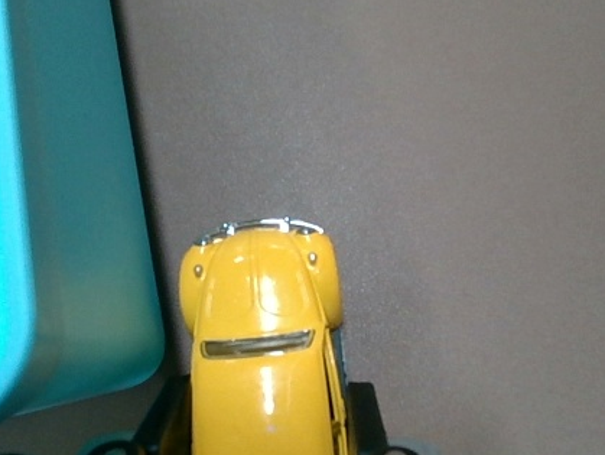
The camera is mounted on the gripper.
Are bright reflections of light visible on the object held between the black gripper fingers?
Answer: Yes, they are visible.
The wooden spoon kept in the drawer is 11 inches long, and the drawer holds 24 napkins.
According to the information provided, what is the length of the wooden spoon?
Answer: The wooden spoon is 11 inches long.
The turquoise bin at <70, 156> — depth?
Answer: 11.3 cm.
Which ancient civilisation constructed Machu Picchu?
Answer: The Inca civilisation
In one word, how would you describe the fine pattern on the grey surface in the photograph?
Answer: Speckled
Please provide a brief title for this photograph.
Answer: Yellow Toy Car Beside a Turquoise Container
